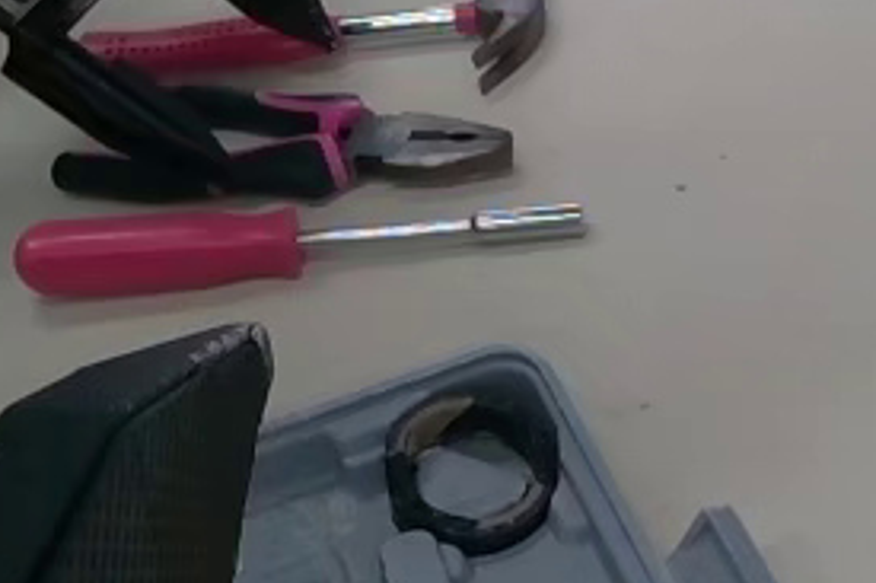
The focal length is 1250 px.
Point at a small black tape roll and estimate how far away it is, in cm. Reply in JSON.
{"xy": [453, 415], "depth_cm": 32.7}
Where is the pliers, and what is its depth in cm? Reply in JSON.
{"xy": [332, 141], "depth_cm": 41.3}
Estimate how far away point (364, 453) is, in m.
0.329
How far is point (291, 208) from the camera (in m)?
0.393
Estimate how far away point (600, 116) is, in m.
0.445
